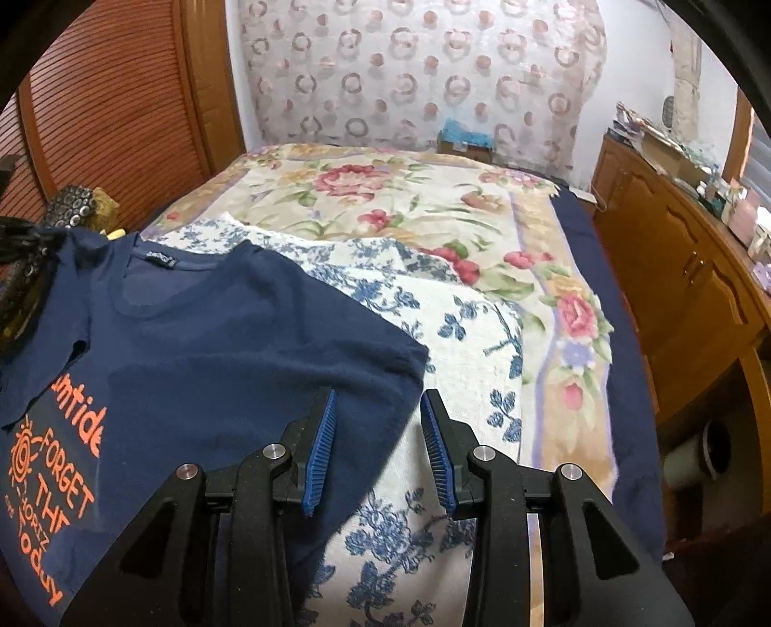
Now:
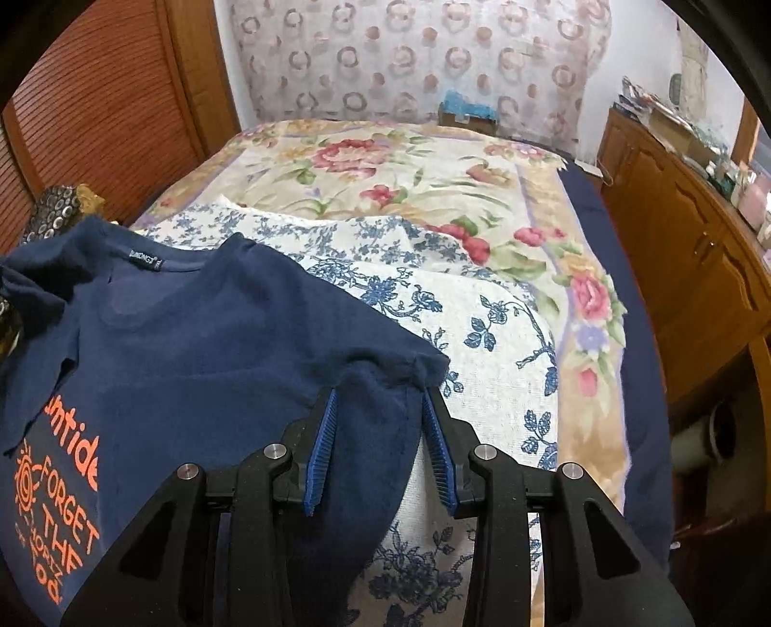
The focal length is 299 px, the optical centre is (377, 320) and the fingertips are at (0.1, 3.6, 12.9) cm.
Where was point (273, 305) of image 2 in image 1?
[277, 300]
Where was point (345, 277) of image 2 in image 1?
[338, 279]
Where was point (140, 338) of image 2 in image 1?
[152, 326]
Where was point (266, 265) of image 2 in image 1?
[272, 266]
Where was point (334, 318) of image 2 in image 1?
[328, 310]
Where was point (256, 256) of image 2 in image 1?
[264, 259]
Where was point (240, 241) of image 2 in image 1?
[249, 246]
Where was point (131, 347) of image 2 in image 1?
[143, 333]
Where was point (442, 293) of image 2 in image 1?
[422, 294]
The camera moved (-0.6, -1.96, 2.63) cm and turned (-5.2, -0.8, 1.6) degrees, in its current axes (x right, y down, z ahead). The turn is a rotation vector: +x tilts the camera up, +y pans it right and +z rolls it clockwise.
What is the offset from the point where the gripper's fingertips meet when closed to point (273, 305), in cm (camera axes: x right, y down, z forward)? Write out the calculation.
In image 1: (277, 300)
Lens distortion: small
With the camera's turn undone = (277, 300) rotated by (5.2, 0.8, -1.6) degrees = (280, 275)
Disparity in y = 275 - 305 = -30 px
Pixels from centre = 275 - 320 = -45 px
Depth = (focal length * move down - pixels from centre * move ahead) / disparity = (299 * (-1.96) - (-45) * 2.63) / (-30) = (-586.04 - (-118.35)) / (-30) = -467.69 / (-30) = 15.6 cm
Right of the camera ≈ -5.7 cm
Down from the camera ≈ -0.8 cm
Offset = (right, down, depth) - fingertips = (-5.7, -0.8, 15.6) - (0.1, 3.6, 12.9) = (-5.8, -4.4, 2.7) cm
Is that point where the fingertips would close? no
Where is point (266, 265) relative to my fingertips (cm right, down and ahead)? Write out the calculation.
In image 1: (272, 266)
Lens distortion: small
With the camera's turn undone = (272, 266) rotated by (5.2, 0.8, -1.6) degrees = (273, 241)
Disparity in y = 241 - 265 = -24 px
Pixels from centre = 241 - 320 = -79 px
Depth = (focal length * move down - pixels from centre * move ahead) / disparity = (299 * (-1.96) - (-79) * 2.63) / (-24) = (-586.04 - (-207.77)) / (-24) = -378.27 / (-24) = 15.8 cm
Right of the camera ≈ -6.3 cm
Down from the camera ≈ -3.1 cm
Offset = (right, down, depth) - fingertips = (-6.3, -3.1, 15.8) - (0.1, 3.6, 12.9) = (-6.4, -6.7, 2.9) cm
Is that point where the fingertips would close? no
